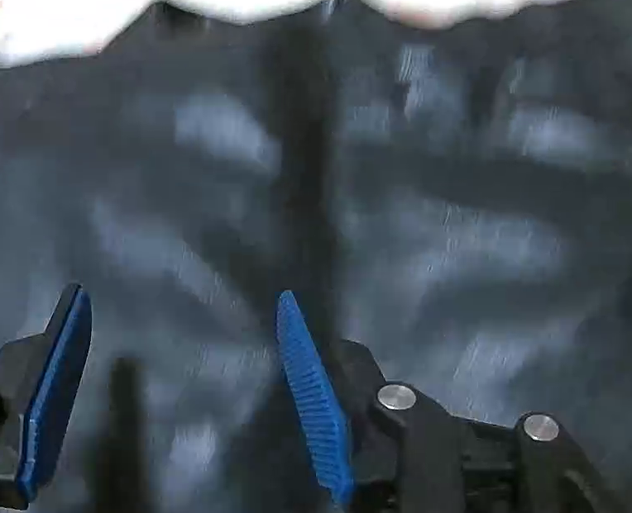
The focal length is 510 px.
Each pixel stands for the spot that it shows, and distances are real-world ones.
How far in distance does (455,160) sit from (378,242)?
4.6 centimetres

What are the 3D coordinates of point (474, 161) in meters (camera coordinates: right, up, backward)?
(0.059, 0.032, -0.178)

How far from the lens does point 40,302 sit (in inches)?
5.43

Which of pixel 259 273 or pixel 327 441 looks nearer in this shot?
pixel 327 441

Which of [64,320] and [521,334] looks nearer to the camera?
[64,320]

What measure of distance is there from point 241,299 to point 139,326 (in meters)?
0.030

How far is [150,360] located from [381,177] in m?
0.097

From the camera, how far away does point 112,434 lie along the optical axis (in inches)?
4.63

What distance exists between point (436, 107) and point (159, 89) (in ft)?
0.368

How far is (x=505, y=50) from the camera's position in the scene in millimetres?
204

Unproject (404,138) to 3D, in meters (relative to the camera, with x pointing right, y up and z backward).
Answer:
(0.034, 0.043, -0.185)

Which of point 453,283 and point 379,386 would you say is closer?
point 379,386

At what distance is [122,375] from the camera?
0.417 ft

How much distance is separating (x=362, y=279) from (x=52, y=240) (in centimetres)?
10.0

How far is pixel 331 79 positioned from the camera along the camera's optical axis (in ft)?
0.652

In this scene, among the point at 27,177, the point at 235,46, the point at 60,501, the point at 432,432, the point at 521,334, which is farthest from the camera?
the point at 235,46

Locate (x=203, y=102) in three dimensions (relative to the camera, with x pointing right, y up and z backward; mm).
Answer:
(-42, 59, -184)

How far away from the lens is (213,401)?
0.125 metres

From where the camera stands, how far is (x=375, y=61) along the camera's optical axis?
202 millimetres

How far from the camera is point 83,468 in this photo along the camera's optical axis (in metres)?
0.112

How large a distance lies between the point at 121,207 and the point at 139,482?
8.9 centimetres

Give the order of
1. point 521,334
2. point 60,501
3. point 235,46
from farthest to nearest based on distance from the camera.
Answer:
point 235,46
point 521,334
point 60,501

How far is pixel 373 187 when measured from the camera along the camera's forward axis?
6.77 inches
